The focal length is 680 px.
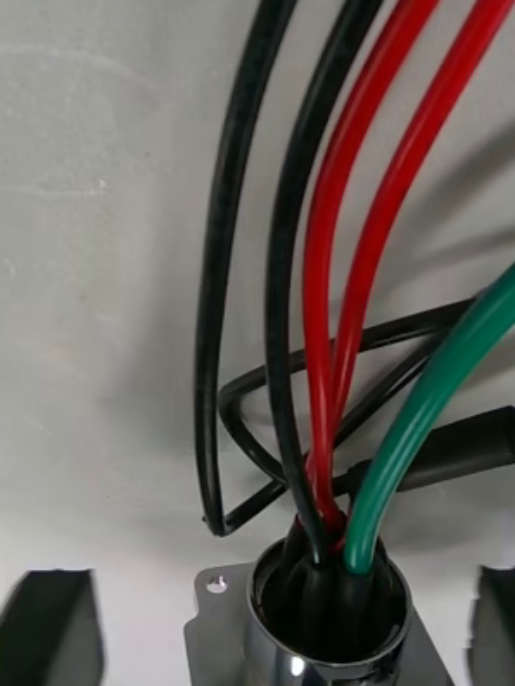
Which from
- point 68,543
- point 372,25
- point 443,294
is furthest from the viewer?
point 68,543

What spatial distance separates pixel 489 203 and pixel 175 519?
3.18 inches

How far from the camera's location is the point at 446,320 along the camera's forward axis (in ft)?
0.222

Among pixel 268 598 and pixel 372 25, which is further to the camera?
pixel 268 598

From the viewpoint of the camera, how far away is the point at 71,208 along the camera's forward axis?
2.79 inches

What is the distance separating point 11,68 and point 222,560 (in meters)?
0.095

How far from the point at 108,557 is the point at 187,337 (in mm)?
72

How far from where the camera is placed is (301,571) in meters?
0.083

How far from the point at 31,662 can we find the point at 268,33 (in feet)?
0.292

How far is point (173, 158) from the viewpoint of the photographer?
0.063 meters

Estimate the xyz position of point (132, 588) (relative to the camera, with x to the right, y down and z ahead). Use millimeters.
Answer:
(-26, 51, 147)

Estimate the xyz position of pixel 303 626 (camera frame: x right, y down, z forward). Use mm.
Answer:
(5, 33, 82)

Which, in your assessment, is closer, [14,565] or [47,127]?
[47,127]

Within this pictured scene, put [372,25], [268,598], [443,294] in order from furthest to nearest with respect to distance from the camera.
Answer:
[268,598]
[443,294]
[372,25]

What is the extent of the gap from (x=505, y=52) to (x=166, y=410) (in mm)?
64

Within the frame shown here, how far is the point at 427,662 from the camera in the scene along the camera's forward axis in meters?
0.102

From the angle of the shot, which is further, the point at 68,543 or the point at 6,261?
the point at 68,543

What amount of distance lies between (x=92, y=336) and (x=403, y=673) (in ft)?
0.215

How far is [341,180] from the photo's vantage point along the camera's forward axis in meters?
0.055

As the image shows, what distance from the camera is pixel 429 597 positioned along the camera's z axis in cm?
12.3

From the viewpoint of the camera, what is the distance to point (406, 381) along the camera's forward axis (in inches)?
3.09

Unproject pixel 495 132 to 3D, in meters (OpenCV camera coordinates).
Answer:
(0.020, -0.018, 0.054)

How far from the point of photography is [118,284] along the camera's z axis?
0.255ft
